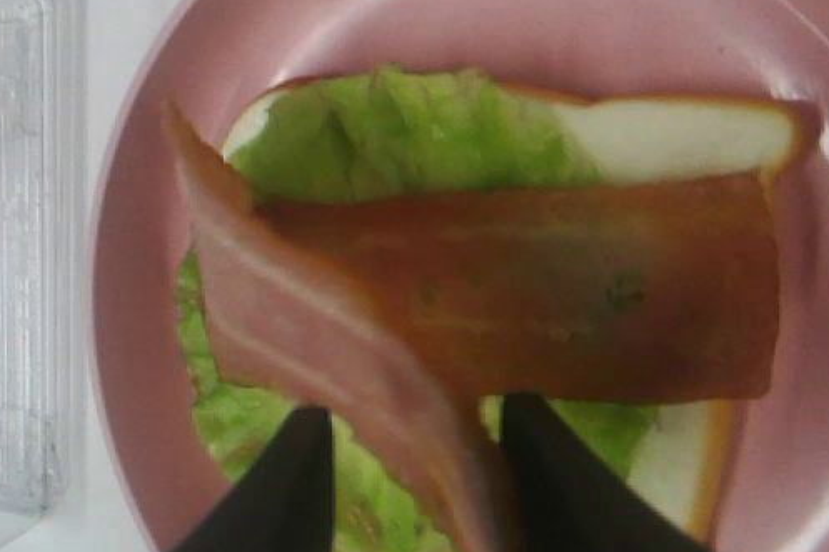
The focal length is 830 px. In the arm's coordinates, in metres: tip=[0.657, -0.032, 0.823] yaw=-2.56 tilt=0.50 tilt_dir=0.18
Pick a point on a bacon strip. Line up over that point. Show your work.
Bacon strip: at (594, 292)
Going straight down, the gripper lands at: (511, 362)
Offset right in the picture ≈ 0.015 m
Offset up in the picture ≈ 0.016 m
Picture right, in the arm's axes = (cos(yaw), sin(yaw)) = (cos(-2.56), sin(-2.56)) = (-0.836, -0.549)
Picture up, in the arm's axes = (-sin(yaw), cos(yaw)) = (0.549, -0.836)
Move = offset right * picture right + offset up * picture up = 0.015 * (-0.836, -0.549) + 0.016 * (0.549, -0.836) = (-0.004, -0.022) m
Target = tip + move = (0.657, -0.032) + (-0.004, -0.022) = (0.653, -0.054) m
Length of the move = sqrt((-0.004)^2 + (-0.022)^2) = 0.022 m
Lined up before the move (within 0.02 m)? 0.022 >= 0.02, so no
